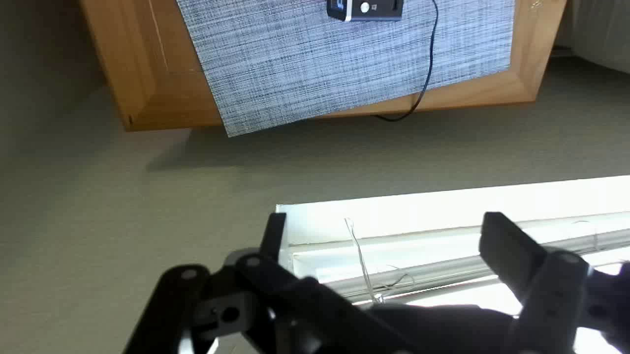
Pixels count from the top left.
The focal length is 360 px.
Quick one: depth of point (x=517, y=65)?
56.4 centimeters
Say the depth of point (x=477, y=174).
58.2 centimeters
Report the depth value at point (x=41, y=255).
47.1 centimeters
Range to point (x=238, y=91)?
52.8 centimeters
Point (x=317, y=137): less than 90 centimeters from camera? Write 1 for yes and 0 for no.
1
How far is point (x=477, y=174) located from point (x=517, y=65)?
18.0 centimeters
